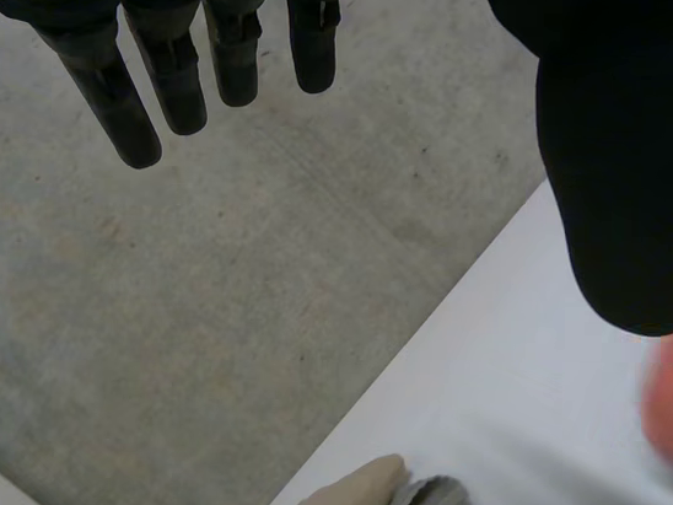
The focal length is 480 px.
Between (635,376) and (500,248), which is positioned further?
(500,248)

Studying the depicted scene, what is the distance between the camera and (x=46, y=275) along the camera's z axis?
0.620m

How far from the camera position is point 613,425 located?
29.1 cm

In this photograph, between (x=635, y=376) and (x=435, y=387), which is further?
(x=435, y=387)

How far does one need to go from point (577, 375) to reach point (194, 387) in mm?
483

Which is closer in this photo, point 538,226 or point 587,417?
point 587,417

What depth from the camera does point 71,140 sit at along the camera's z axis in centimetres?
63.4

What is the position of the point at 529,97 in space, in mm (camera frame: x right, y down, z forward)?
(300, -240, 758)

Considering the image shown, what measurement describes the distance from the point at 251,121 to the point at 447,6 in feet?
1.138

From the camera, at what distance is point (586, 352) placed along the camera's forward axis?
0.359 meters

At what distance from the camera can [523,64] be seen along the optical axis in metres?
0.756

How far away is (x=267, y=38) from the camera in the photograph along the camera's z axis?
0.686 meters

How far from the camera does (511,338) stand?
1.514 feet

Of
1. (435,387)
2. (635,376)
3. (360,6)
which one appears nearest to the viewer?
(635,376)

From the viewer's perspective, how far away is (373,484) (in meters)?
0.380

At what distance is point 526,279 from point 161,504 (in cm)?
55.0

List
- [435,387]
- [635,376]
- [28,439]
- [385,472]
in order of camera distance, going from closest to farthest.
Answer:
[635,376] < [385,472] < [435,387] < [28,439]

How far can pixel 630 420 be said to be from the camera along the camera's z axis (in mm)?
283

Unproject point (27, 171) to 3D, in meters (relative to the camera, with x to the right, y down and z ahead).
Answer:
(-0.404, -0.106, 0.622)

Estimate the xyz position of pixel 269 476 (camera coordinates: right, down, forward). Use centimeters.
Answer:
(-9.3, 31.1, 65.7)

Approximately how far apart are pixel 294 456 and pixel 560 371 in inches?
16.70

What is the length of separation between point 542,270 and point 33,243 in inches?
24.54

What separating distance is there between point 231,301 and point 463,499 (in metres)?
0.417
